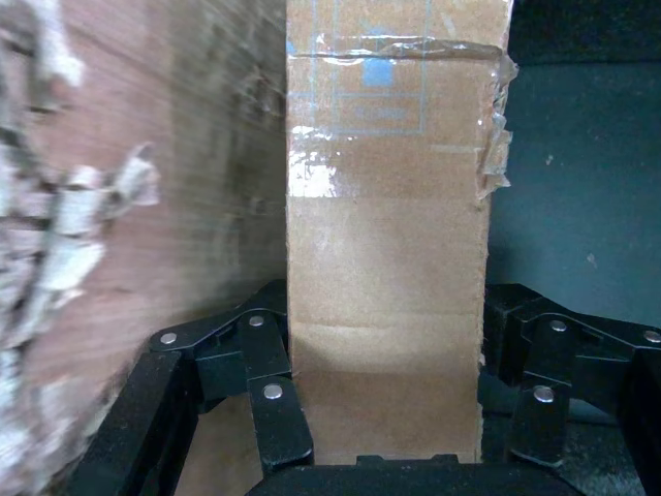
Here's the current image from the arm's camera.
- Guess how far the box at (388, 186) is from the lens.
- Around 10.9 cm
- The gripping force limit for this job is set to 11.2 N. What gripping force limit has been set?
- 11.2 N
- Measure how far the box at (388, 186) and the surface at (356, 144) are from each other.
- Around 1.3 cm
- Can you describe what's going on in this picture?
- A black gripper with jointed fingers has a worn brown cardboard piece between its two sides, with clear tape and faint blue printing near the top. On the left is a blurry brownish surface with torn, peeling pale material, and on the right is a dark blue-green surface.
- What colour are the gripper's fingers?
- The gripper's fingers are black.
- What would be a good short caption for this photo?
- Taped cardboard box between black gripper fingers
- Say the depth of the surface at (332, 289).
- Around 11.5 cm
